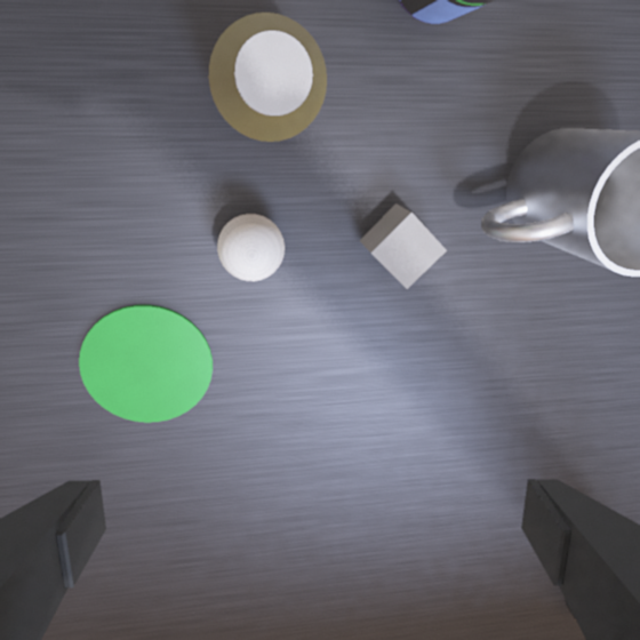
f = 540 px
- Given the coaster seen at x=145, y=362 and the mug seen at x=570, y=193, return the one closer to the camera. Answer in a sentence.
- Measured from the camera, the closer of the coaster seen at x=145, y=362 and the mug seen at x=570, y=193 is the mug.
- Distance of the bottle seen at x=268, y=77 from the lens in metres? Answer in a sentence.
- The bottle seen at x=268, y=77 lies at roughly 0.208 m from the camera.
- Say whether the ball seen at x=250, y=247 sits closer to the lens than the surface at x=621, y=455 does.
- Yes
